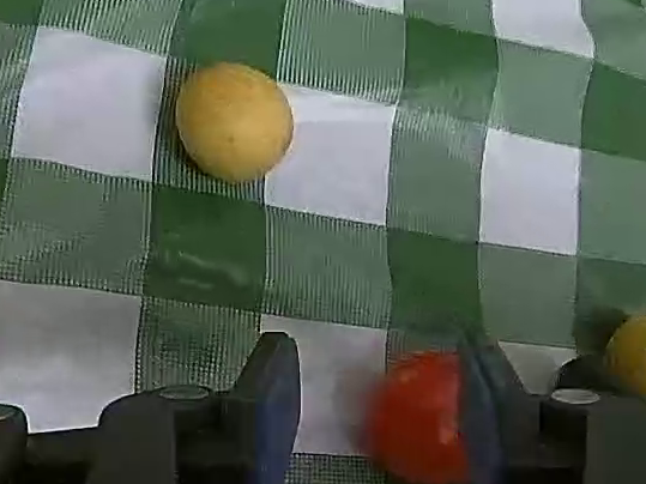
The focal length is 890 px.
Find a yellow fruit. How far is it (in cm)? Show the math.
Pixel: (233, 120)
Endpoints: (173, 117), (295, 130)
Apparent span = √((295 - 173)² + (130 - 117)²) = 123 px
Real span ≈ 2.7 cm
Distance from the camera = focal length × real span / apparent span = 890 × 2.7 / 123 = 19.5 cm
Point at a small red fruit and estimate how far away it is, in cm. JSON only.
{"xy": [418, 416], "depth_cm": 18.4}
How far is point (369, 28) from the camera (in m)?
0.23
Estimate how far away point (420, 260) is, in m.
0.22
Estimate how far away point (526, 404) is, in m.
0.11
